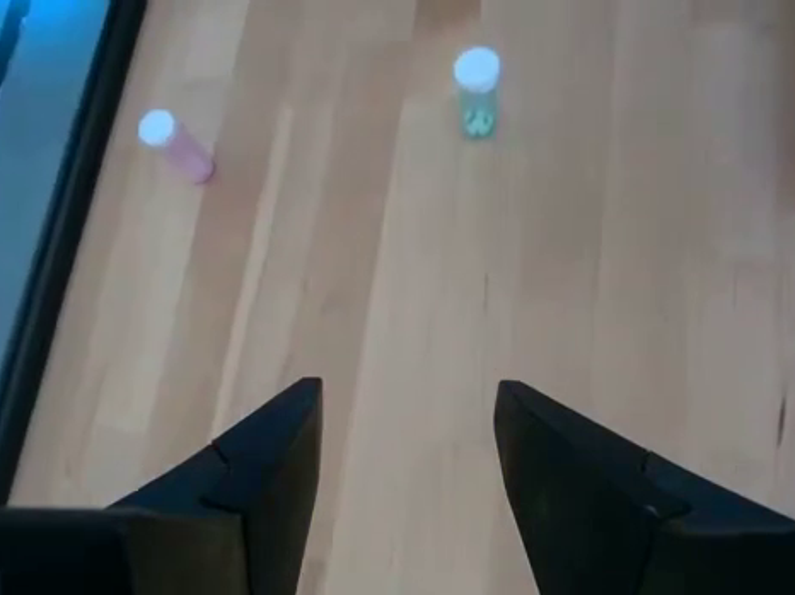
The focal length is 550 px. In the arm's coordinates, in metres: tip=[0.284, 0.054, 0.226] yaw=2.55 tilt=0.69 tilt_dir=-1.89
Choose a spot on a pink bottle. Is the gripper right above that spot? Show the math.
Pink bottle: pixel (171, 145)
Going straight down, the gripper lands at: (467, 463)
Error right in the image: about -0.179 m
Error up in the image: about 0.207 m
Image right, in the arm's axes = (cos(yaw), sin(yaw)) = (cos(2.55), sin(2.55)) = (-0.830, 0.558)
Image up, in the arm's axes = (-sin(yaw), cos(yaw)) = (-0.558, -0.830)
Move = error right * image right + error up * image up = -0.179 * (-0.830, 0.558) + 0.207 * (-0.558, -0.830) = (0.033, -0.272) m
Goal = tip + move = (0.284, 0.054) + (0.033, -0.272) = (0.317, -0.218) m
Distance to move = sqrt(0.033^2 + (-0.272)^2) = 0.274 m
Lined up (within 0.02 m)? 0.274 >= 0.02, so no
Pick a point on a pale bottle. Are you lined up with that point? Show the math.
Pale bottle: pixel (476, 89)
Going straight down, the gripper lands at: (467, 463)
Error right in the image: about 0.023 m
Error up in the image: about 0.208 m
Image right, in the arm's axes = (cos(yaw), sin(yaw)) = (cos(2.55), sin(2.55)) = (-0.830, 0.558)
Image up, in the arm's axes = (-sin(yaw), cos(yaw)) = (-0.558, -0.830)
Move = error right * image right + error up * image up = 0.023 * (-0.830, 0.558) + 0.208 * (-0.558, -0.830) = (-0.135, -0.160) m
Goal = tip + move = (0.284, 0.054) + (-0.135, -0.160) = (0.149, -0.106) m
Distance to move = sqrt((-0.135)^2 + (-0.160)^2) = 0.209 m
Lined up (within 0.02 m)? 0.209 >= 0.02, so no
